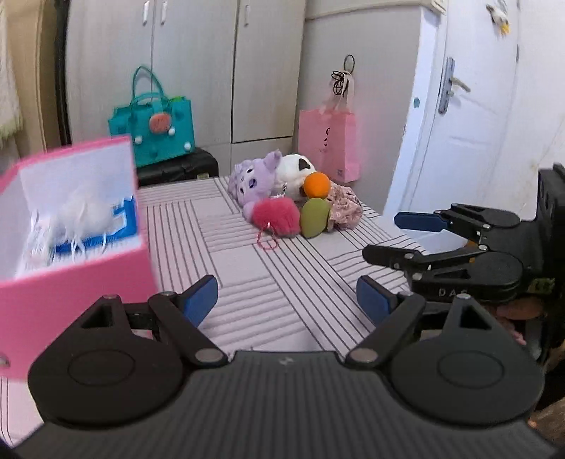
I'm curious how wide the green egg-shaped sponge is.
Around 35 mm.

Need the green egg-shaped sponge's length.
Around 55 mm.

